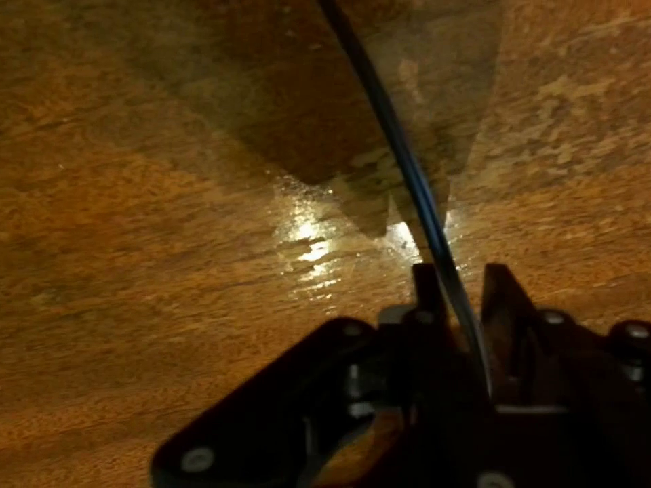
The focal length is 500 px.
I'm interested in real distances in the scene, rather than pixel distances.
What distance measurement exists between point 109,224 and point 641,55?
20.3cm

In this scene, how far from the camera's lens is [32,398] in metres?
0.216

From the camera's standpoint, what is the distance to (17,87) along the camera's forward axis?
165 millimetres

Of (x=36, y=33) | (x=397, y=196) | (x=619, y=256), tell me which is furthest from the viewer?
(x=619, y=256)

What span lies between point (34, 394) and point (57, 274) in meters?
0.059

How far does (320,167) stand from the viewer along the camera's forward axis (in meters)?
0.183

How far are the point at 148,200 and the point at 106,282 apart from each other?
3.8cm

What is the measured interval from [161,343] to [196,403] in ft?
0.115

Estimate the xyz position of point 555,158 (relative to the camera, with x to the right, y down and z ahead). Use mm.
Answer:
(90, -34, 188)

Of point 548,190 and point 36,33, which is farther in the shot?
point 548,190

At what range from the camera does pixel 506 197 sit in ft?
0.635

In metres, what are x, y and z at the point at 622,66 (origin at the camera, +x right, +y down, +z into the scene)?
(0.109, -0.065, 0.175)

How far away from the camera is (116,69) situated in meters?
0.165

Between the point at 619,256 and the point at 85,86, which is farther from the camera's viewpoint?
the point at 619,256

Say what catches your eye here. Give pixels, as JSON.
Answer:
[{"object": "cable", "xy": [404, 160]}]

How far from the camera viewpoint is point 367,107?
175mm

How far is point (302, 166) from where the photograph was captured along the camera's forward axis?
18.2 centimetres

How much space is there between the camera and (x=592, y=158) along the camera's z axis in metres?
0.189
